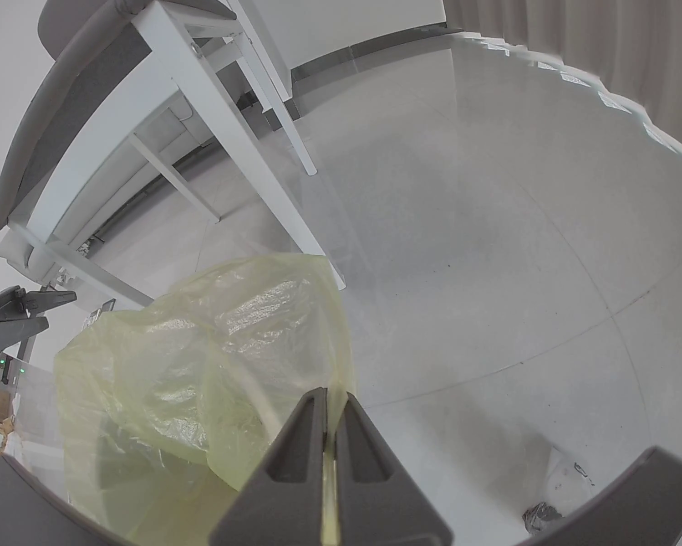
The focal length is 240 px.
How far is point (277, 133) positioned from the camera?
88.8 cm

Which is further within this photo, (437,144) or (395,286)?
(437,144)

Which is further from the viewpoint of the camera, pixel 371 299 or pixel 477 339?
pixel 371 299

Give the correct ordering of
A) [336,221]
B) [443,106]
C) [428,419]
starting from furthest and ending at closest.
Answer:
1. [443,106]
2. [336,221]
3. [428,419]

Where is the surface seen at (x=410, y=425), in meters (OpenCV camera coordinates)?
(0.093, 0.199, 0.273)

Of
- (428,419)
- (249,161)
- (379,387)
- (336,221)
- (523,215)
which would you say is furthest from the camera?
(336,221)

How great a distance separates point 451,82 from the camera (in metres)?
0.695

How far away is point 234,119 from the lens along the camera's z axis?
0.538ft

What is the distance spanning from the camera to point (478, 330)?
30.6cm

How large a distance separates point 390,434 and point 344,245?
33.1cm

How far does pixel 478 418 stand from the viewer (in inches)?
9.84

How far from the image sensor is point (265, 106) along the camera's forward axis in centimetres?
83.0

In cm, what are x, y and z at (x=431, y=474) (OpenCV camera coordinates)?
(11.7, 25.1, 23.3)

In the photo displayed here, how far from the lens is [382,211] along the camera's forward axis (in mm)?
474

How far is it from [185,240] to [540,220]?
95.7 cm

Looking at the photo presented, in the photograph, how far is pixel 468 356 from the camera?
0.294m

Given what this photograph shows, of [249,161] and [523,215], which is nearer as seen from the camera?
[249,161]

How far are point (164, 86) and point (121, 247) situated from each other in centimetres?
136.0

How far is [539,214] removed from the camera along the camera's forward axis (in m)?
0.353

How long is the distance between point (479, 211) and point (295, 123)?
0.831 m

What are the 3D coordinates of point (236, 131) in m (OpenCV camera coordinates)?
(-0.088, -0.122, 0.172)

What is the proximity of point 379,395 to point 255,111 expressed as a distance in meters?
1.585

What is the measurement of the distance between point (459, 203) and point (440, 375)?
314 millimetres
